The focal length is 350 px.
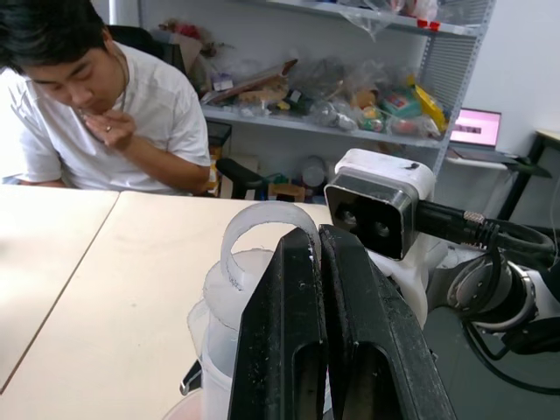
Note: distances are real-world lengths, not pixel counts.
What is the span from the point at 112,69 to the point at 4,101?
25.9 cm

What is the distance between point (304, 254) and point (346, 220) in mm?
97

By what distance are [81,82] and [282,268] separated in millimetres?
809

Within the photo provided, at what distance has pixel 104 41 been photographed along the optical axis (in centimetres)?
72.5

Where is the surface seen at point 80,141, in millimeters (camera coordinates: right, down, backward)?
(-485, -171, -821)

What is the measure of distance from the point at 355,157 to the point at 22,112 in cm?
88.9

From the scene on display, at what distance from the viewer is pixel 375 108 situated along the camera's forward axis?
61.91 inches

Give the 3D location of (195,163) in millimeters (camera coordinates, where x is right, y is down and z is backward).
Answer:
(-234, -134, -941)

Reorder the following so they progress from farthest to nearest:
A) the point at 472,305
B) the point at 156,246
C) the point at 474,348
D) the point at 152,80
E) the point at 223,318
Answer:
1. the point at 152,80
2. the point at 156,246
3. the point at 474,348
4. the point at 472,305
5. the point at 223,318

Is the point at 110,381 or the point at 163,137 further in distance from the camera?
the point at 163,137

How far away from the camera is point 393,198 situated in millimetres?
145

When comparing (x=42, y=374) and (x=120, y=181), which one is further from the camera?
(x=120, y=181)

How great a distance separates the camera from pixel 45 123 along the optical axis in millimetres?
780

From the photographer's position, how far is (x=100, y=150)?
33.09 inches

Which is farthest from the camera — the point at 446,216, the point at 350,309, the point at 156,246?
the point at 156,246

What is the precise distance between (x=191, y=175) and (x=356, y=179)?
2.712 ft

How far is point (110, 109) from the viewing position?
0.791 metres

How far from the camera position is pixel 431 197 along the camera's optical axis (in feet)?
0.507

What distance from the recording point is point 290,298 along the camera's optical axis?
6.6 cm

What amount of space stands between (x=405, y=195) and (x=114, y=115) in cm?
79.7

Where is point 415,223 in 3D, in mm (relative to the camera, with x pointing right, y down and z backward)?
(60, 5, -154)

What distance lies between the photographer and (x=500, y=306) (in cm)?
27.5

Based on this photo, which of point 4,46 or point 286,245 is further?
point 4,46
